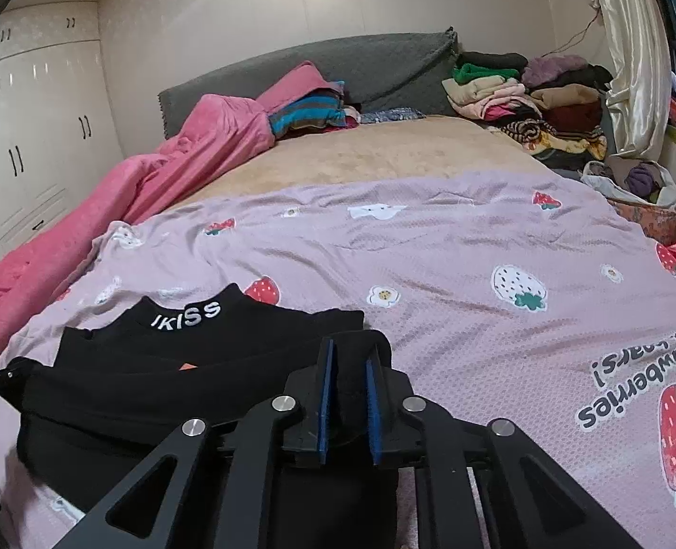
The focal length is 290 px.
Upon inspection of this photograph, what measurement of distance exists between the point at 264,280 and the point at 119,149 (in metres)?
2.911

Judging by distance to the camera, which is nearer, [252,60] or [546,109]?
[546,109]

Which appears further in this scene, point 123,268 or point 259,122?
point 259,122

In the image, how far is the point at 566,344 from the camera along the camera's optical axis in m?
0.187

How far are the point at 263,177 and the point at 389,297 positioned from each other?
701 mm

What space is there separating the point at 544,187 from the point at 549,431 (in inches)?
18.80

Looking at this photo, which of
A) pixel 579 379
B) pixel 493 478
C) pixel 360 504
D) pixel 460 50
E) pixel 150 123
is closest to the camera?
pixel 493 478

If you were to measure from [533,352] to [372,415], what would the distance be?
195 millimetres

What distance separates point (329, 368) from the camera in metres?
0.094

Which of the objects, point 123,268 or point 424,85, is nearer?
point 123,268

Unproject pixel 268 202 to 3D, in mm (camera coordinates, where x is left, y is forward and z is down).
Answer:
(141, 566, -146)

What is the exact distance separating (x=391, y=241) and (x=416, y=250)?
0.038 m

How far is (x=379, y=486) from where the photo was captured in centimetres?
13.6

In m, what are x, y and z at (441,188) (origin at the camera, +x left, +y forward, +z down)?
(-0.183, 0.478, -0.153)

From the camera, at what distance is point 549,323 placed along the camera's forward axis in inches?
8.26

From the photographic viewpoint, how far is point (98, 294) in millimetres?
373

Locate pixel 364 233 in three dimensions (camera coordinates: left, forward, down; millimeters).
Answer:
(-36, 396, -56)

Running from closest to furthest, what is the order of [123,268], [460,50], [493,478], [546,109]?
[493,478] → [123,268] → [546,109] → [460,50]

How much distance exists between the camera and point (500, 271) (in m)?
0.288

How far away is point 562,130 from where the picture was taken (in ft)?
3.407

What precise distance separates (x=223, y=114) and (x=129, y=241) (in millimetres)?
858

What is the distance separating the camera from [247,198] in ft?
1.966

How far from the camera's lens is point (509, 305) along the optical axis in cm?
24.4
